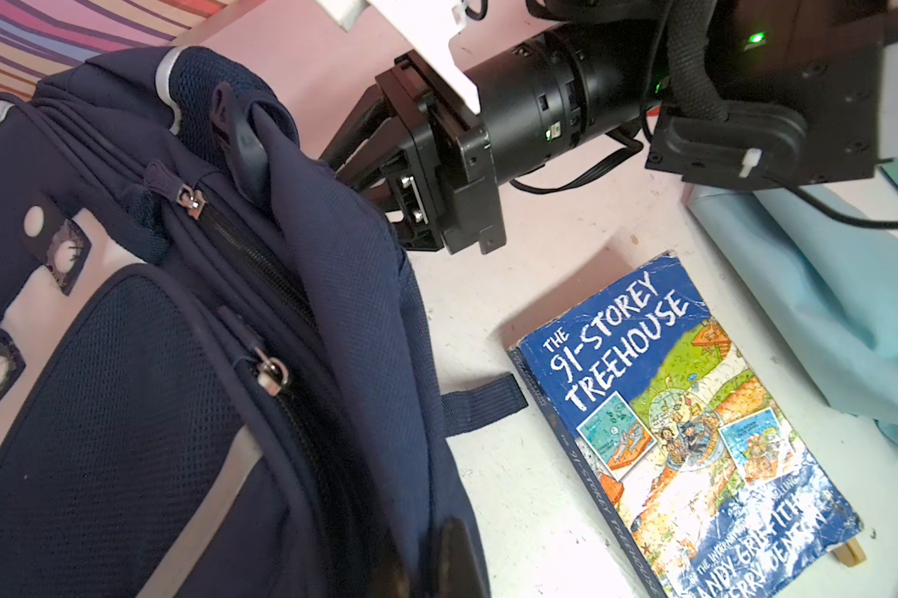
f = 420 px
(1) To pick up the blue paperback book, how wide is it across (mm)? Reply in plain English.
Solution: 132 mm, roughly.
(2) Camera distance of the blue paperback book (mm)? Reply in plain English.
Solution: Close to 262 mm.
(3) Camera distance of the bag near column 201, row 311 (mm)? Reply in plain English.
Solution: Its depth is about 138 mm.
